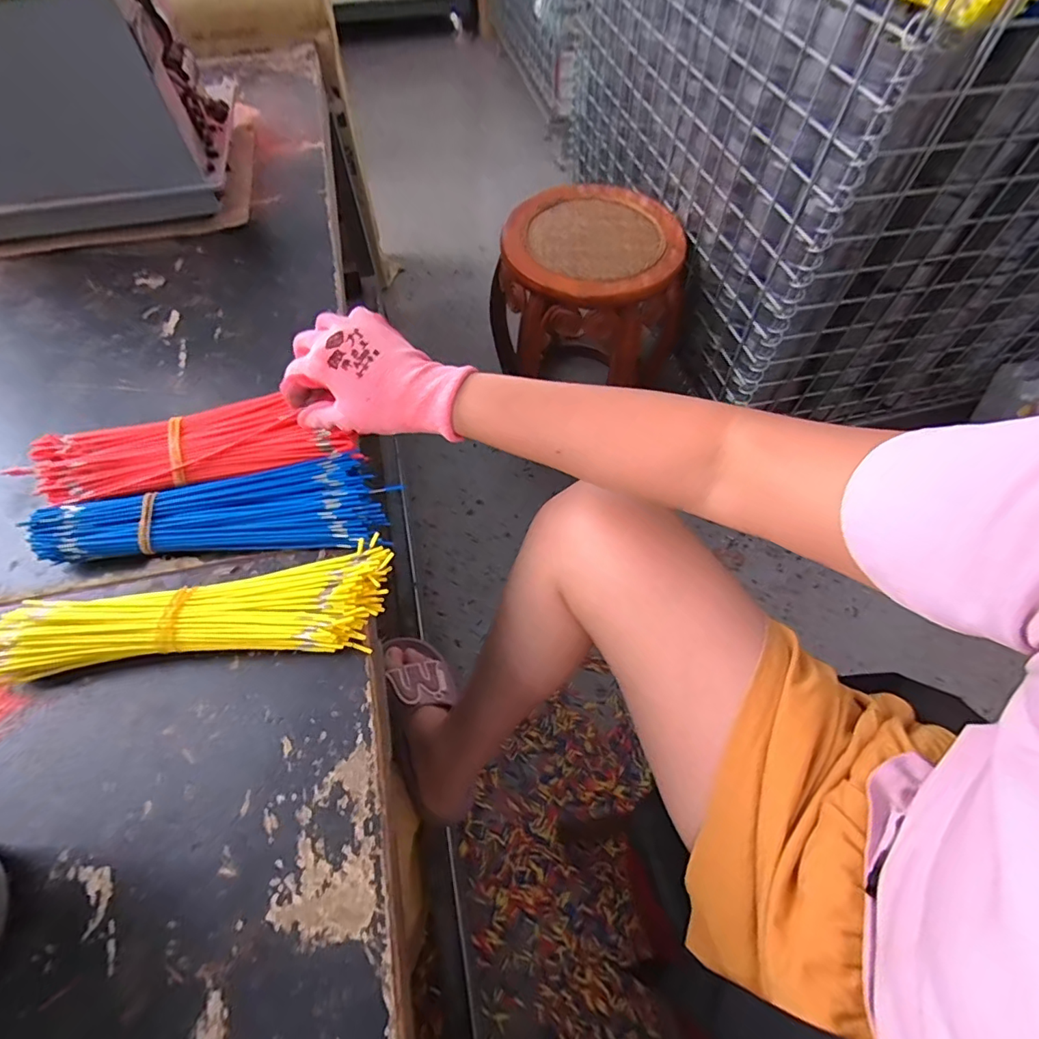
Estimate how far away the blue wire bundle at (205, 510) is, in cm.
40.5
